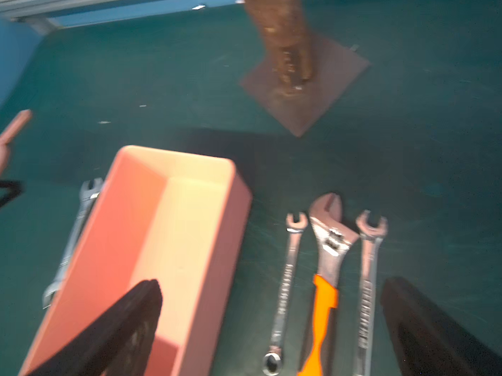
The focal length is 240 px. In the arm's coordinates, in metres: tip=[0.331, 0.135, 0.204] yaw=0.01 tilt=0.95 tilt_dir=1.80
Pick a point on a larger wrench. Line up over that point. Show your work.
Larger wrench: pixel (336, 237)
Going straight down, the gripper lands at: (315, 294)
Error right in the image ~ 0.028 m
Error up in the image ~ 0.053 m
Image right, in the arm's axes = (cos(yaw), sin(yaw)) = (cos(0.01), sin(0.01)) = (1.000, 0.010)
Image up, in the arm's axes = (-sin(yaw), cos(yaw)) = (-0.010, 1.000)
Move = error right * image right + error up * image up = 0.028 * (1.000, 0.010) + 0.053 * (-0.010, 1.000) = (0.027, 0.053) m
New position = tip + move = (0.331, 0.135) + (0.027, 0.053) = (0.358, 0.188) m
Length of the move = sqrt(0.027**2 + 0.053**2) = 0.059 m
Lined up to begin with (within 0.02 m)? 0.059 >= 0.02, so no
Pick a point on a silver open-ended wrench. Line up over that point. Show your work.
Silver open-ended wrench: pixel (272, 364)
Going straight down, the gripper lands at: (315, 294)
Error right in the image ~ -0.049 m
Error up in the image ~ -0.061 m
Image right, in the arm's axes = (cos(yaw), sin(yaw)) = (cos(0.01), sin(0.01)) = (1.000, 0.010)
Image up, in the arm's axes = (-sin(yaw), cos(yaw)) = (-0.010, 1.000)
Move = error right * image right + error up * image up = -0.049 * (1.000, 0.010) + (-0.061) * (-0.010, 1.000) = (-0.048, -0.061) m
New position = tip + move = (0.331, 0.135) + (-0.048, -0.061) = (0.283, 0.074) m
Length of the move = sqrt((-0.048)**2 + (-0.061)**2) = 0.078 m
Lined up to begin with (within 0.02 m)? 0.078 >= 0.02, so no
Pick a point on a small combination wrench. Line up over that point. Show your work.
Small combination wrench: pixel (89, 191)
Going straight down, the gripper lands at: (315, 294)
Error right in the image ~ -0.363 m
Error up in the image ~ 0.139 m
Image right, in the arm's axes = (cos(yaw), sin(yaw)) = (cos(0.01), sin(0.01)) = (1.000, 0.010)
Image up, in the arm's axes = (-sin(yaw), cos(yaw)) = (-0.010, 1.000)
Move = error right * image right + error up * image up = -0.363 * (1.000, 0.010) + 0.139 * (-0.010, 1.000) = (-0.364, 0.135) m
New position = tip + move = (0.331, 0.135) + (-0.364, 0.135) = (-0.033, 0.270) m
Length of the move = sqrt((-0.364)**2 + 0.135**2) = 0.388 m
Lined up to begin with (within 0.02 m)? 0.388 >= 0.02, so no
